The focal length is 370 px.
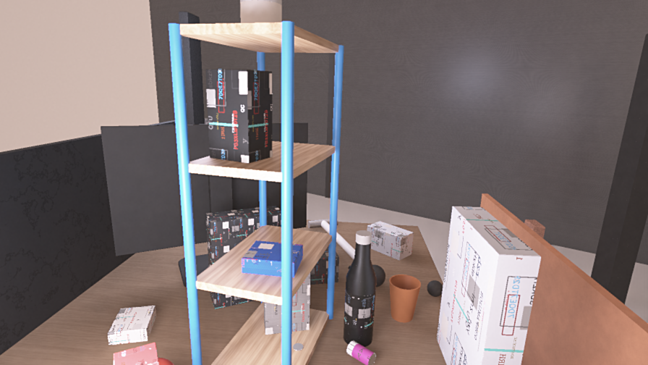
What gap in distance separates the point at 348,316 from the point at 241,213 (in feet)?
1.091

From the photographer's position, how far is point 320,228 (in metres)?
1.357

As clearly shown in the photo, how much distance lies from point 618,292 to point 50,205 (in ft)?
7.226

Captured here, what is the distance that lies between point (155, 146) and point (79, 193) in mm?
205

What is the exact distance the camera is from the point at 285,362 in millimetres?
563

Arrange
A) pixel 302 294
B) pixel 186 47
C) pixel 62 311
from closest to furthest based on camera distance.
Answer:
pixel 302 294
pixel 62 311
pixel 186 47

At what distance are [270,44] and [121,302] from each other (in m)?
0.691

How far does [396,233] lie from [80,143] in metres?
0.867

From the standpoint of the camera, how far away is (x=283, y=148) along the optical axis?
1.587 feet

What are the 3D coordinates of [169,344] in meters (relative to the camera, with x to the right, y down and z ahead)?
(-0.304, 0.318, 0.736)

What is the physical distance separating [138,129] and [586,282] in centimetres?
102.0

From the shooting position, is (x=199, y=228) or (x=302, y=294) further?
(x=199, y=228)

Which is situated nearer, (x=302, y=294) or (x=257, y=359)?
(x=257, y=359)

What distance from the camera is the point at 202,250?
1153mm

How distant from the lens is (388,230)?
45.49 inches

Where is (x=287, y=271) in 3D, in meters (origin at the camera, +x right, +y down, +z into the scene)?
(-0.051, 0.125, 0.525)

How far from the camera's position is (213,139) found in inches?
22.54

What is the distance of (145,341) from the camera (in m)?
0.742

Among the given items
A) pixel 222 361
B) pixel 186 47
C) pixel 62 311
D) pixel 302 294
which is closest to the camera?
pixel 222 361

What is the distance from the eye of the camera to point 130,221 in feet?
2.985

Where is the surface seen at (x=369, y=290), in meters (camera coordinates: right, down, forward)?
(0.088, 0.207, 0.715)

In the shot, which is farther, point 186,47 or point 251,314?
point 186,47

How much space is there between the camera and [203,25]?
1.584 ft
